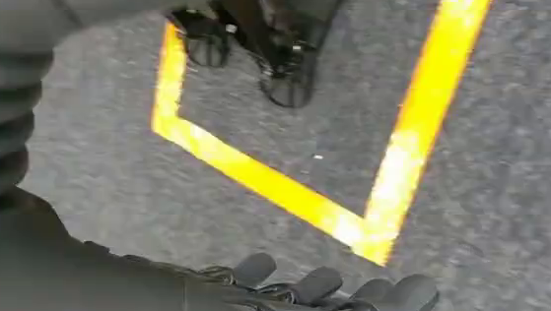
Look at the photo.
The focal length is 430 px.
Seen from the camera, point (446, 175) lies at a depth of 56.2 cm.
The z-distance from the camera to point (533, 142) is 49.9 cm.
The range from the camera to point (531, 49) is 49.3 cm.
